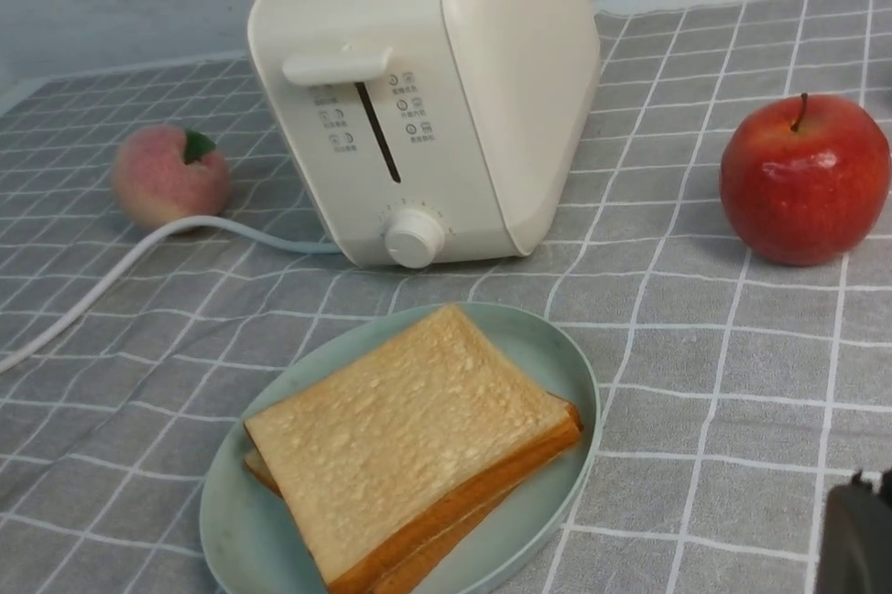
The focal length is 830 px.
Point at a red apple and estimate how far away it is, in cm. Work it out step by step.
Pixel: (808, 152)
Edges: (720, 174), (890, 185)
Span in pixels = √((890 − 720)² + (185 − 174)²) = 170 px
Physical span ≈ 7.8 cm
Depth = focal length × physical span / span in pixels = 830 × 7.8 / 170 = 38.1 cm
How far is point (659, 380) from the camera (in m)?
0.392
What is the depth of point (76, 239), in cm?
66.2
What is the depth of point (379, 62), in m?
0.376
